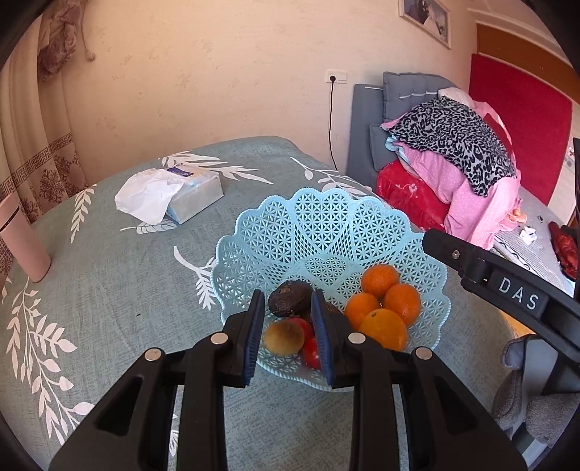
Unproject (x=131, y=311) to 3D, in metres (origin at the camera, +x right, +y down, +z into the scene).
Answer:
(-0.174, 0.080, 0.196)

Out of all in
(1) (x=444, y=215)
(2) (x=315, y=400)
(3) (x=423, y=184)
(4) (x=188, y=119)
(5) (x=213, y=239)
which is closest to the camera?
(2) (x=315, y=400)

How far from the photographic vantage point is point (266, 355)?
0.133 m

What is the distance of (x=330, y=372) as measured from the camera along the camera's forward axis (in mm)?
68

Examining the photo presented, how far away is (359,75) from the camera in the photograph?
1187 millimetres

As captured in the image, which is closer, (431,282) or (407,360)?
(407,360)

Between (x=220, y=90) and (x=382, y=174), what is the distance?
3.645 ft

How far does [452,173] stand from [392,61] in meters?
1.089

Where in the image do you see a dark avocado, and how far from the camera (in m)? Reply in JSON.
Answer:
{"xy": [290, 299], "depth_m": 0.186}

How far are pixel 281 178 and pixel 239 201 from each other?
0.330 feet

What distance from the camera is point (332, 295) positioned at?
0.719ft

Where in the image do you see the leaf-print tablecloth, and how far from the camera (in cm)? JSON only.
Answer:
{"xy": [109, 290], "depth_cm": 21.0}

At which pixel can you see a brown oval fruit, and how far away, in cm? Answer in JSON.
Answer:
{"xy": [284, 337], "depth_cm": 14.1}

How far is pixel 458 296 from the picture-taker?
0.650 feet

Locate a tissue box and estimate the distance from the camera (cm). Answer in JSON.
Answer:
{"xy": [192, 196], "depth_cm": 29.8}

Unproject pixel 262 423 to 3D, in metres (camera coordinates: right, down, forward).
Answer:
(-0.020, 0.144, 0.129)

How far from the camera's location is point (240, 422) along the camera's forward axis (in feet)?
0.422

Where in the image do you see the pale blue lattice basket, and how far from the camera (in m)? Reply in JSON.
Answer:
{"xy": [326, 203], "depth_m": 0.265}

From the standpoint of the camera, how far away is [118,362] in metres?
0.150

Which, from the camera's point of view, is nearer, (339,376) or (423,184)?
(339,376)

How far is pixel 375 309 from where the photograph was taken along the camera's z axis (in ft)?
0.560

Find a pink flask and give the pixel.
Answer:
(22, 246)

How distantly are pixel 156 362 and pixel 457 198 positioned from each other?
4.238 ft
